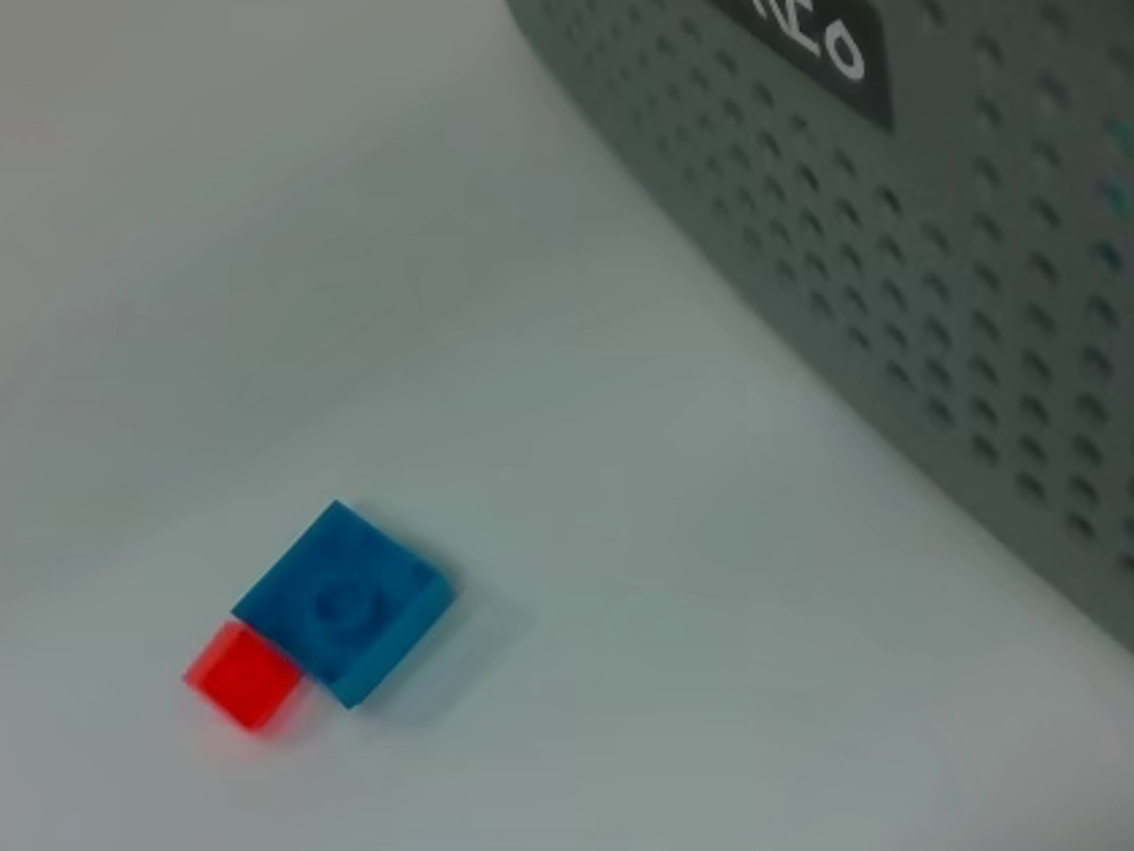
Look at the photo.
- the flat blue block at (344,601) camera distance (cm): 32.6
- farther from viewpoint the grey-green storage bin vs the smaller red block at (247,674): smaller red block
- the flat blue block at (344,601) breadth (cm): 3.4
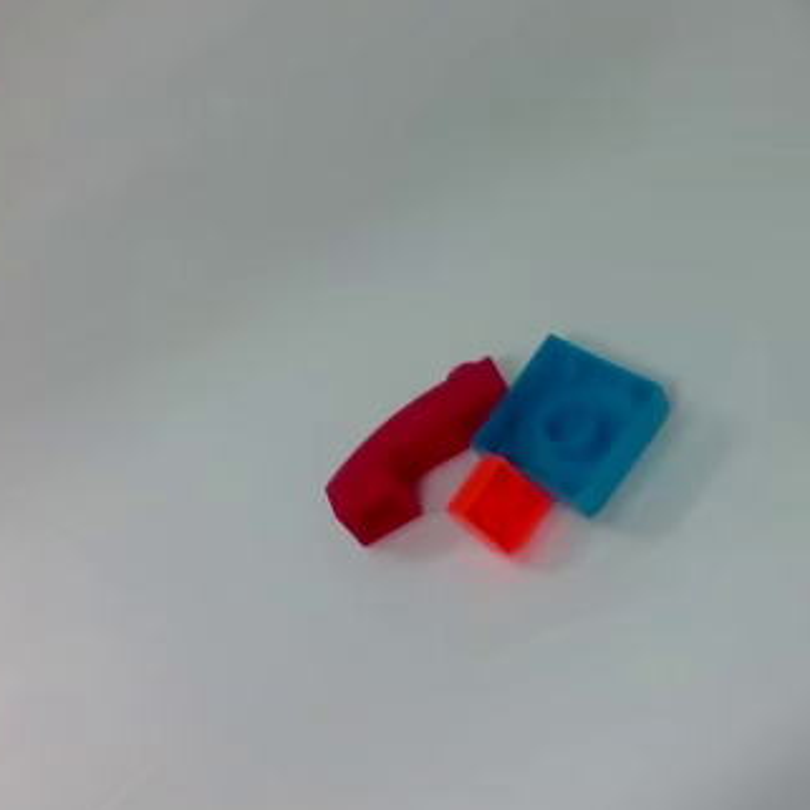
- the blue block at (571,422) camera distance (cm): 33.6
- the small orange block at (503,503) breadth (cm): 1.9
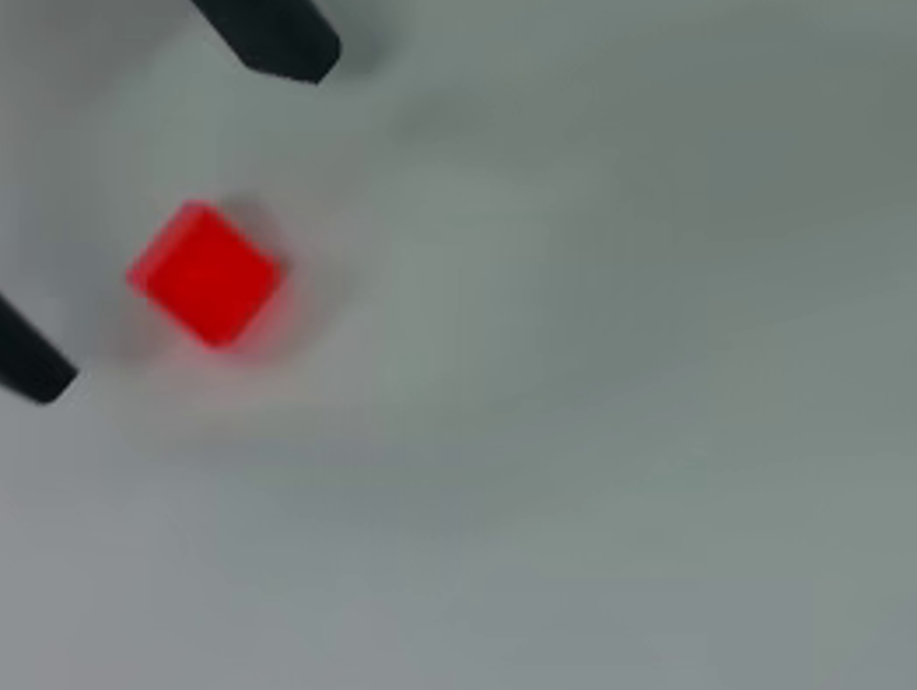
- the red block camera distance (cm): 31.3
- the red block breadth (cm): 1.9
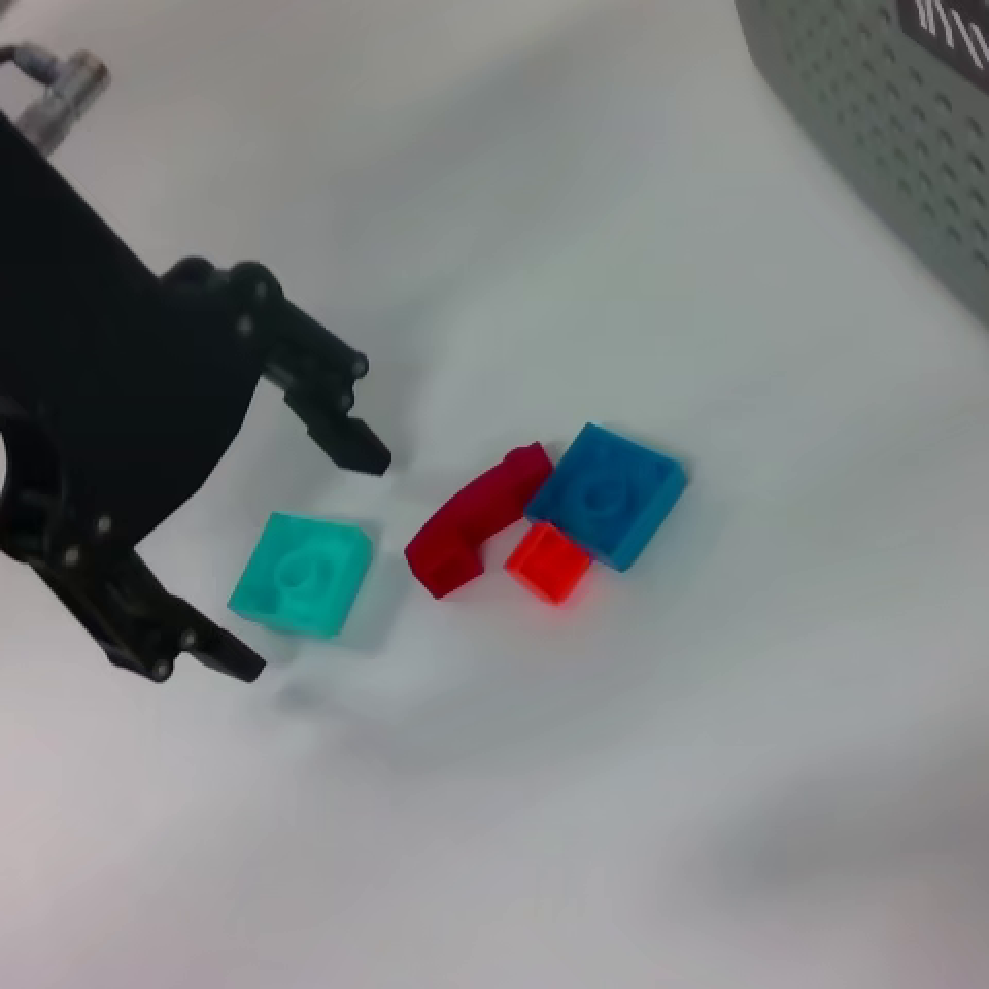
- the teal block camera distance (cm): 35.6
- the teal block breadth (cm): 3.4
